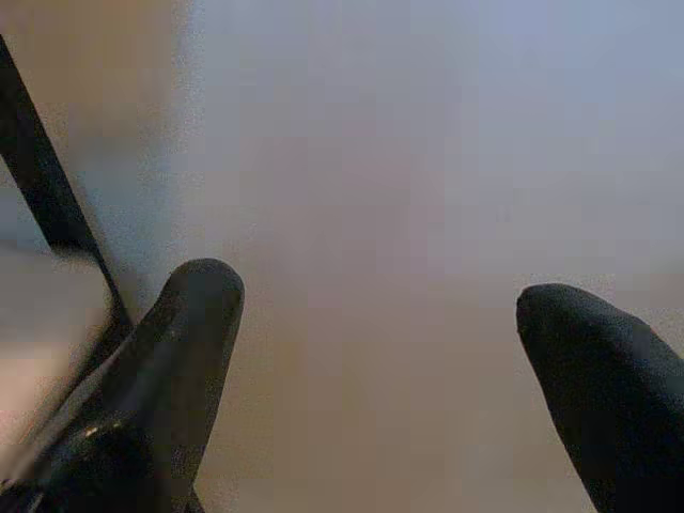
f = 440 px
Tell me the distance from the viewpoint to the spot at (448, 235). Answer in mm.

333 mm.

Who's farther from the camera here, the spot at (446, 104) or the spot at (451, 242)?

The spot at (451, 242).

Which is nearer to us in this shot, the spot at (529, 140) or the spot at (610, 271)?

The spot at (529, 140).

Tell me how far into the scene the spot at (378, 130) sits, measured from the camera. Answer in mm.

282 mm.

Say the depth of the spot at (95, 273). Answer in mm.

299 mm.

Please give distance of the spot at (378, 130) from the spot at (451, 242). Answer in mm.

108 mm.

